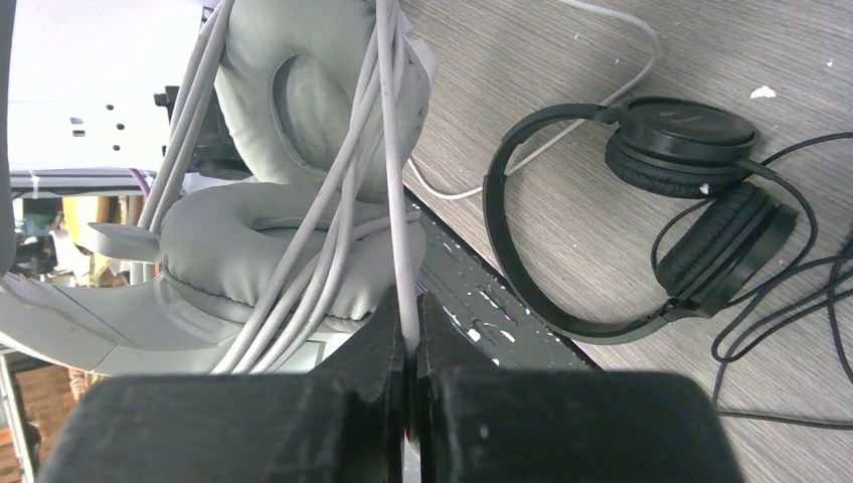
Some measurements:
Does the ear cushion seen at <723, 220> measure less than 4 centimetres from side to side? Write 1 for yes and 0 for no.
1

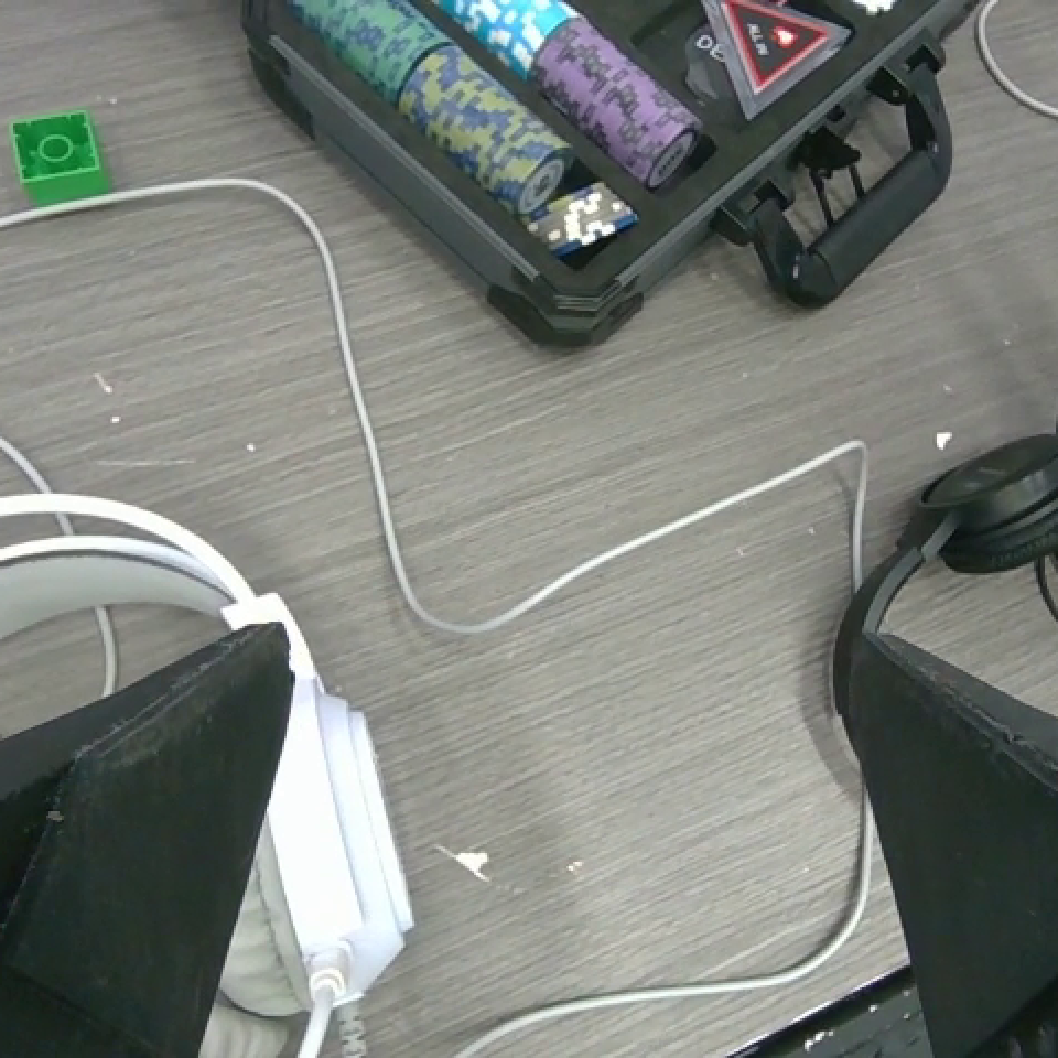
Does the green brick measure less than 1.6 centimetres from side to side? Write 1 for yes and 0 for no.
0

